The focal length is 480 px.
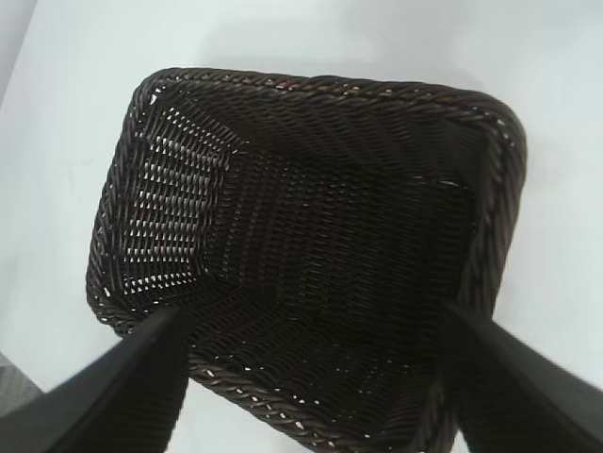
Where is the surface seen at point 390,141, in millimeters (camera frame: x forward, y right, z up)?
(302, 54, 47)

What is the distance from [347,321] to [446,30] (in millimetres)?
230

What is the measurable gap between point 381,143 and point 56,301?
1.317ft

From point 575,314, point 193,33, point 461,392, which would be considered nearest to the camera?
point 461,392

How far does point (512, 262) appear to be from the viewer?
30.8 centimetres

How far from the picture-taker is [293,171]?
39.9cm

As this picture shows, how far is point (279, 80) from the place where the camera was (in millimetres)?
298

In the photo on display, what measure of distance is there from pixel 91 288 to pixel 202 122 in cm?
15.3

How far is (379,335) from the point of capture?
0.335 meters

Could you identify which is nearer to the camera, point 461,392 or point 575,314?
point 461,392

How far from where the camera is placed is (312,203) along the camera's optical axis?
1.257 feet

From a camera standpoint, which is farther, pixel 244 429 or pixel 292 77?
pixel 244 429

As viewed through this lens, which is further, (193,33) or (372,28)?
(193,33)

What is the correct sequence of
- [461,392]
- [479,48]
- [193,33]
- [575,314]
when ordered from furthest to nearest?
[193,33] > [479,48] > [575,314] > [461,392]

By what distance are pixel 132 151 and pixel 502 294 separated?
0.927 ft

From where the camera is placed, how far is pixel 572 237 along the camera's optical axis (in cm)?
29.5

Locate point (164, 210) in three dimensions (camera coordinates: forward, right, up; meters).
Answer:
(0.398, -0.116, 0.004)

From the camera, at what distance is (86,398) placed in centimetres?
7.8

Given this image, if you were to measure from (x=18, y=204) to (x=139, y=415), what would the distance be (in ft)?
1.951

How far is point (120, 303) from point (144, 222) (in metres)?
0.067

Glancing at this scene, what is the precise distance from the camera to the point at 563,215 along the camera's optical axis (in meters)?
0.300

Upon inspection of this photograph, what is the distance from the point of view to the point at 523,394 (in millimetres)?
81

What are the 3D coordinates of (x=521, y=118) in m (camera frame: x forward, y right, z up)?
(0.326, 0.145, 0.065)
